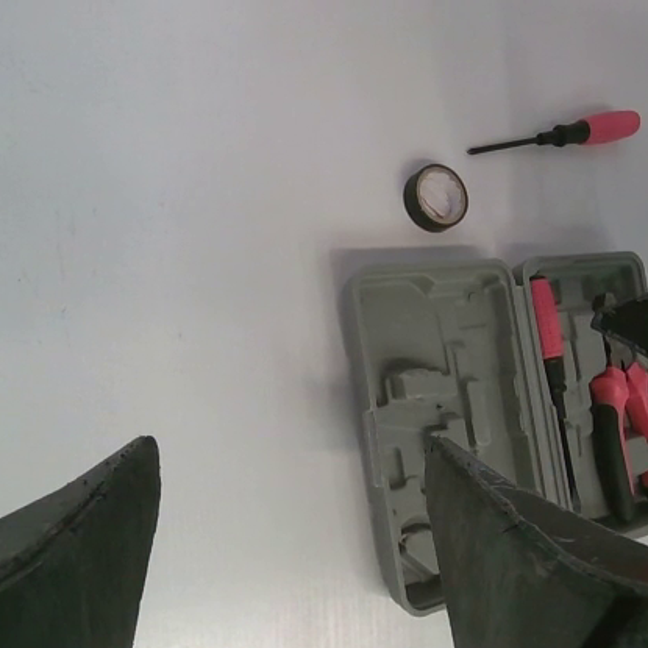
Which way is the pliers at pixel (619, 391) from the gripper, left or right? My answer: right.
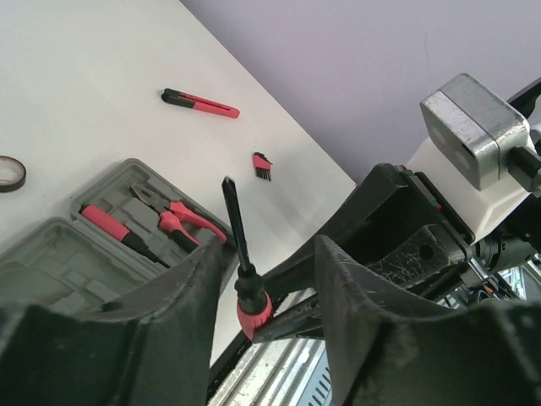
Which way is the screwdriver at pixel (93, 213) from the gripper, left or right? My answer: left.
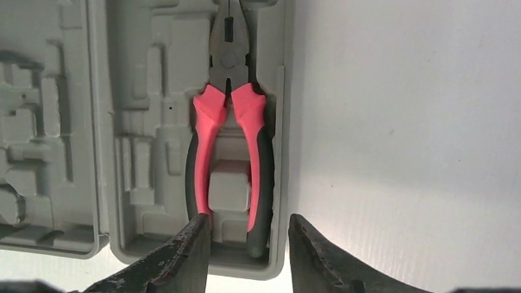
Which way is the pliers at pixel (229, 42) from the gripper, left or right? My answer: left.
